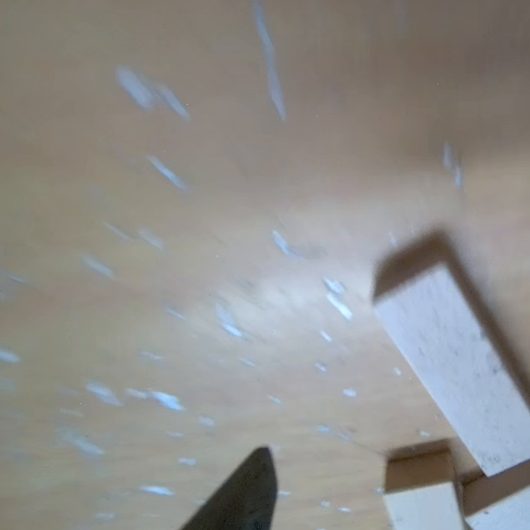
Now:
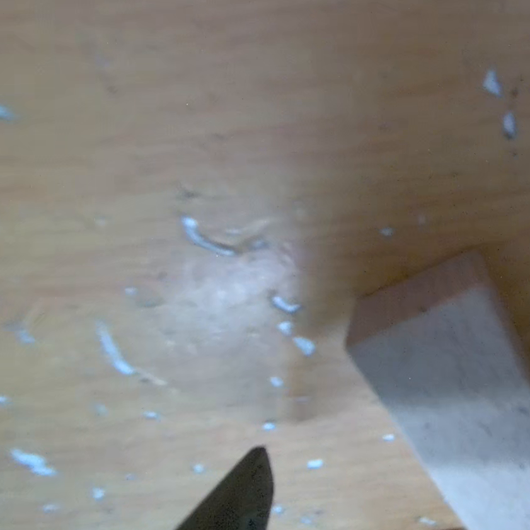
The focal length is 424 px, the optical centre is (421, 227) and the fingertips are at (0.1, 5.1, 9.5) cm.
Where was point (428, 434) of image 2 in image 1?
[420, 356]
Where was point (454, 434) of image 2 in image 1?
[436, 356]
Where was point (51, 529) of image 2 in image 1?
[174, 451]
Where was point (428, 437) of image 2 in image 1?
[421, 359]
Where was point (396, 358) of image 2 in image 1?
[399, 311]
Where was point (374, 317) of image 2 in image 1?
[387, 288]
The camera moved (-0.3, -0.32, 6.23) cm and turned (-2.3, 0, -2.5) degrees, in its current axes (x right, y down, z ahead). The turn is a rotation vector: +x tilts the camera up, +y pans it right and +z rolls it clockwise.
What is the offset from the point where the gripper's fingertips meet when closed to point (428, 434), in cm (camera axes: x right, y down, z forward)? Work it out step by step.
Match in image 1: (420, 356)
Lens distortion: small
With the camera's turn undone = (420, 356) rotated by (2.3, 0, 2.5) degrees = (415, 337)
Disparity in y = 337 − 434 = -97 px
Pixels from centre = 337 − 227 = 110 px
Depth = (focal length × move down − pixels from centre × move ahead) / disparity = (424 × (-0.32) − 110 × 6.23) / (-97) = (-135.68 − 685.3) / (-97) = -820.98 / (-97) = 8.5 cm
Right of the camera ≈ 0.1 cm
Down from the camera ≈ 3.9 cm
From the fingertips = (right, down, depth) − fingertips = (0.1, 3.9, 8.5) − (0.1, 5.1, 9.5) = (0.0, -1.2, -1.0) cm
Would closing now pinch that exact spot? maybe
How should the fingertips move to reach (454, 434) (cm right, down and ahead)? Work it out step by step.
Match in image 1: (436, 356)
Lens distortion: small
With the camera's turn undone = (436, 356) rotated by (2.3, 0, 2.5) degrees = (431, 338)
Disparity in y = 338 − 434 = -96 px
Pixels from centre = 338 − 227 = 111 px
Depth = (focal length × move down − pixels from centre × move ahead) / disparity = (424 × (-0.32) − 111 × 6.23) / (-96) = (-135.68 − 691.53) / (-96) = -827.21 / (-96) = 8.6 cm
Right of the camera ≈ 0.7 cm
Down from the camera ≈ 3.9 cm
From the fingertips = (right, down, depth) − fingertips = (0.7, 3.9, 8.6) − (0.1, 5.1, 9.5) = (0.6, -1.2, -0.9) cm
Would closing now pinch that exact spot? maybe
